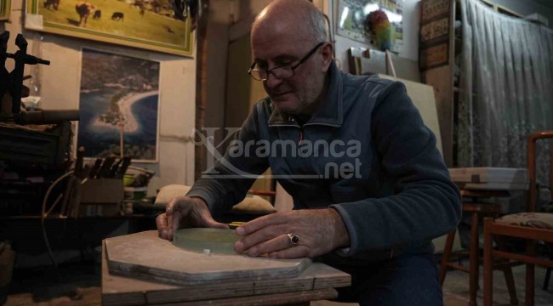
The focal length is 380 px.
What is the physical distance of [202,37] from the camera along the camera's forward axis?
440 centimetres

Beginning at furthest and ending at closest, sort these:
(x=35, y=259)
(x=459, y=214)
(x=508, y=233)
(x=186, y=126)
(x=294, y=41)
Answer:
(x=186, y=126)
(x=35, y=259)
(x=508, y=233)
(x=294, y=41)
(x=459, y=214)

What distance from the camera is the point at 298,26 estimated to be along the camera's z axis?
1213 millimetres

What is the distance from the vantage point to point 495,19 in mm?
4484

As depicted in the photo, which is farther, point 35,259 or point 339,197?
point 35,259

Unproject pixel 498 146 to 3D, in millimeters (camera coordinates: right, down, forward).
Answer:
(2499, -72, 4285)

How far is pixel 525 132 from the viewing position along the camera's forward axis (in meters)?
4.57

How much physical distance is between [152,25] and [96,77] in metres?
0.75

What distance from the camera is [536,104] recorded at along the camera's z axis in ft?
15.6

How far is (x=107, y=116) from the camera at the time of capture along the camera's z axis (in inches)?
137

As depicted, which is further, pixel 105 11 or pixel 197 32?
pixel 197 32

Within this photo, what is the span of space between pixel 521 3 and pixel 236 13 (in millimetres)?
3980

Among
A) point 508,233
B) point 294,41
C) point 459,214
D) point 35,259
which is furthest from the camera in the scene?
point 35,259

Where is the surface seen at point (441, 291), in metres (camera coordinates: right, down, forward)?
(0.48, 0.41, 1.12)

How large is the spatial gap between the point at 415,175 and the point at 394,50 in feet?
11.0

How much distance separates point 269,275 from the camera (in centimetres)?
70

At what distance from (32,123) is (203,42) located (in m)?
3.21

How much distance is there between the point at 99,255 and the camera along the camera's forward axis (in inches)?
139

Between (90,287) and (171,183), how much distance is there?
127cm

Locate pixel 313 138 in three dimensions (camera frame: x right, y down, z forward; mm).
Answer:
(124, -47, 1269)

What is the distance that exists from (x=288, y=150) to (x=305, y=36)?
0.39 m

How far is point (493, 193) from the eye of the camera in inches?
118

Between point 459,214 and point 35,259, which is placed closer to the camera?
point 459,214
